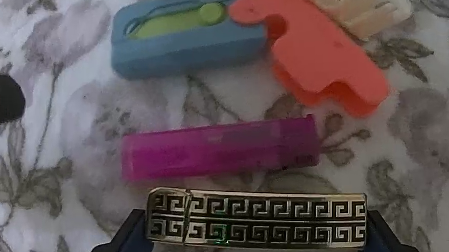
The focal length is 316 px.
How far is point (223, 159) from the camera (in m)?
0.118
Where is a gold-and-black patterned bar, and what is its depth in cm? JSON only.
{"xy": [256, 220], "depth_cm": 10.5}
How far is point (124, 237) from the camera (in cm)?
9.2
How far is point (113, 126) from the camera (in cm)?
13.6
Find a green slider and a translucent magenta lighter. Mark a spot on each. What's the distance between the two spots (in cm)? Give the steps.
Green slider: at (176, 22), depth ~ 12.7 cm
Translucent magenta lighter: at (218, 151), depth ~ 11.9 cm
Difference in the image plane ~ 5.7 cm
Depth difference = 12.7 - 11.9 = 0.8 cm
Distance = sqrt(difference in the image plane**2 + depth difference**2) = sqrt(5.7**2 + 0.8**2) = 5.8 cm
